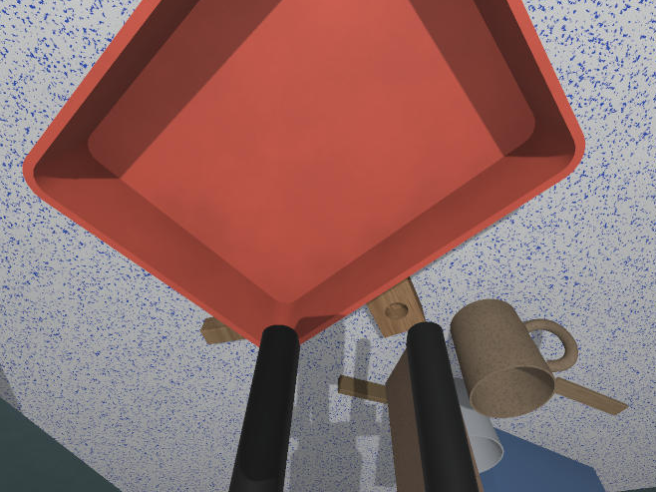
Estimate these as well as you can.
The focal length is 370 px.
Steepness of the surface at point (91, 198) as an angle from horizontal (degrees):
90
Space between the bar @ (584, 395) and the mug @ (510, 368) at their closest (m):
0.100
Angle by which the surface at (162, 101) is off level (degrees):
0
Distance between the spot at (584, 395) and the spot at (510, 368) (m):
0.156
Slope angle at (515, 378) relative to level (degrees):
88
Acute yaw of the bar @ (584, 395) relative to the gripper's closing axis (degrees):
30
